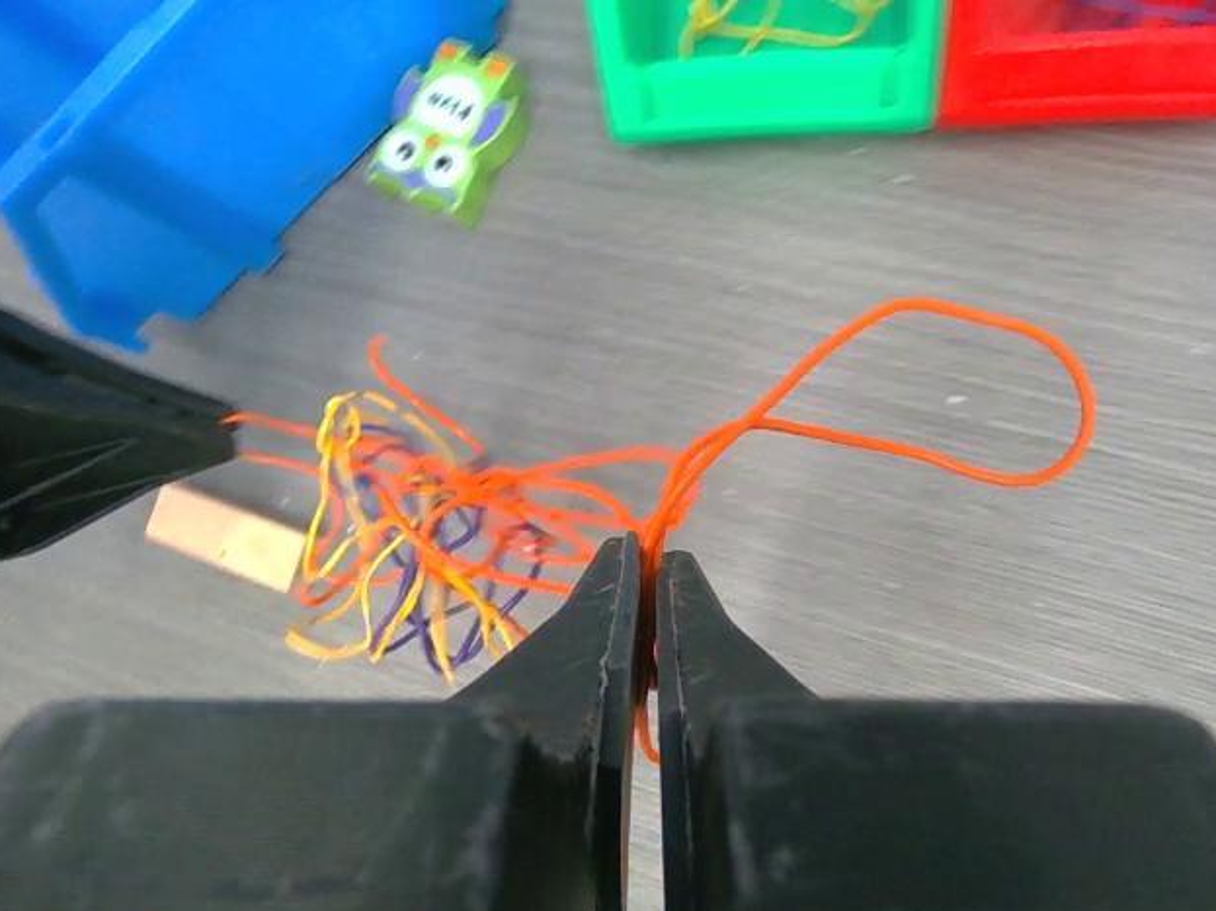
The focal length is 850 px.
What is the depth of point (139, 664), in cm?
36.6
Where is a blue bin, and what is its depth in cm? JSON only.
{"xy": [151, 121], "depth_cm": 29.2}
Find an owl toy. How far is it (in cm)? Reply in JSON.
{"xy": [455, 135], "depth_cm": 35.1}
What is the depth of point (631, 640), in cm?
10.1
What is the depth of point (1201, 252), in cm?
30.6
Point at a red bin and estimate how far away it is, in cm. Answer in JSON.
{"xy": [1053, 59], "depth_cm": 28.2}
